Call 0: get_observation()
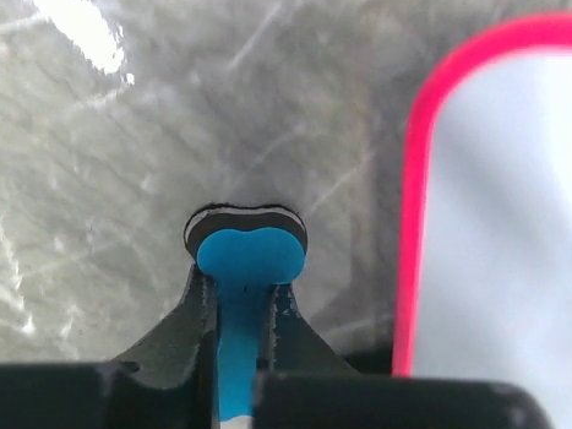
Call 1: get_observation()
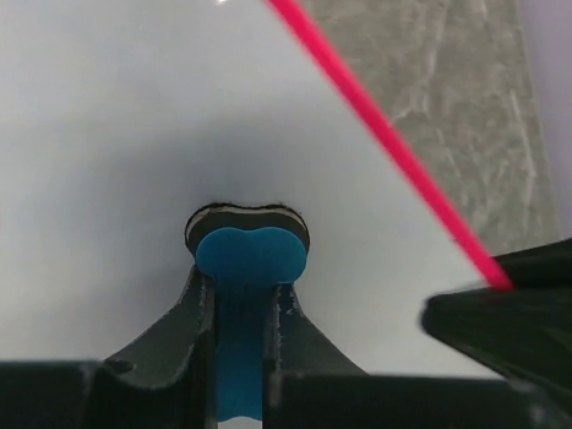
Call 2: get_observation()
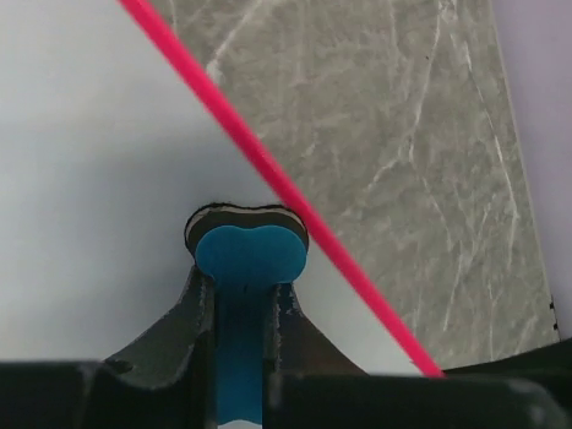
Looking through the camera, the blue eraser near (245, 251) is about 12.6 cm away.
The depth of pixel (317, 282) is 15.4 cm.
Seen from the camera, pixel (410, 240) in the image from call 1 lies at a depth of 15.0 cm.
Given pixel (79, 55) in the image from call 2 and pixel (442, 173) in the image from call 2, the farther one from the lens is pixel (442, 173) in the image from call 2.
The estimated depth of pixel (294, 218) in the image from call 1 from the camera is 13.5 cm.
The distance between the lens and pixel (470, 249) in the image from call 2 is 52.2 cm.
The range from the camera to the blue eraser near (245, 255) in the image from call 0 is 12.7 cm.
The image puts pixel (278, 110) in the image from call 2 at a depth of 39.3 cm.
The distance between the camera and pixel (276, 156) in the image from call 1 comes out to 13.5 cm.
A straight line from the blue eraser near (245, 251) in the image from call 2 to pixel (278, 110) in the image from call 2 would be 28.3 cm long.
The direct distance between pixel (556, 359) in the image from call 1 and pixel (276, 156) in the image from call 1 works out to 10.7 cm.
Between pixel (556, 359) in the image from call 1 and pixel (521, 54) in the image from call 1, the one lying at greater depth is pixel (521, 54) in the image from call 1.
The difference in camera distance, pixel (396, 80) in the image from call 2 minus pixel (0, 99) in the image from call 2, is 34.6 cm.
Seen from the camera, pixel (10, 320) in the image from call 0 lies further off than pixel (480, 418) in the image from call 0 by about 11.5 cm.
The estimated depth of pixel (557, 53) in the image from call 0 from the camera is 8.8 cm.
